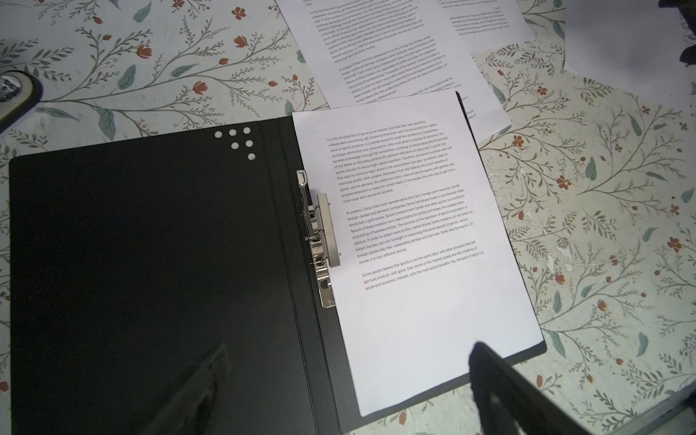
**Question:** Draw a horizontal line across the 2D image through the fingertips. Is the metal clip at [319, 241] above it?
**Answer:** Yes.

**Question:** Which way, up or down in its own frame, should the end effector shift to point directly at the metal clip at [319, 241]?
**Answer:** To aim directly at the metal clip at [319, 241], the end effector must shift, in its own frame, down.

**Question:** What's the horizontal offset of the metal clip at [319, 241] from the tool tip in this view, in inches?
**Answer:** The sideways correction needed to align the end effector with the metal clip at [319, 241] is 1 inch left.

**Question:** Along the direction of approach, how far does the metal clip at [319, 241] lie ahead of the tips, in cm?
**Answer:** To be level with the metal clip at [319, 241], the gripper must still advance 15 centimeters.

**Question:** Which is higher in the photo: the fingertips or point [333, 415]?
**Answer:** The fingertips are higher in the photo.

